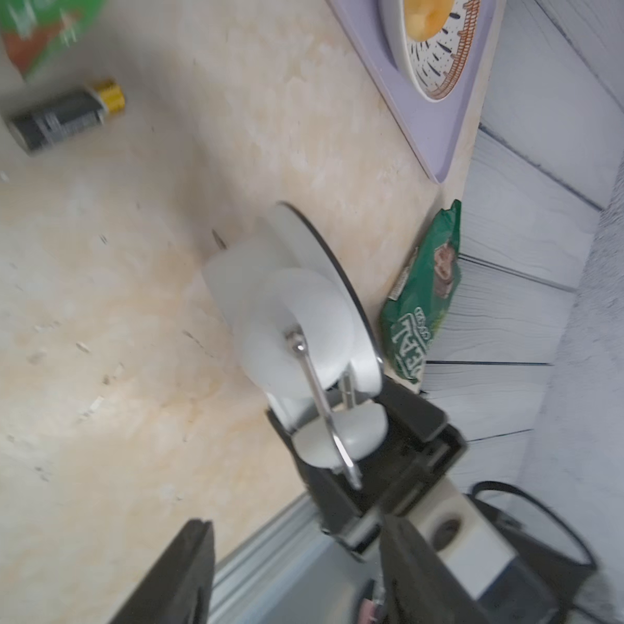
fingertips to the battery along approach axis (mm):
107
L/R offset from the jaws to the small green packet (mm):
left 81
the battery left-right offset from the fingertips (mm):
left 94
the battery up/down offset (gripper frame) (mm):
up 97
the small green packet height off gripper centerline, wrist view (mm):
up 118
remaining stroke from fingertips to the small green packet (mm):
82
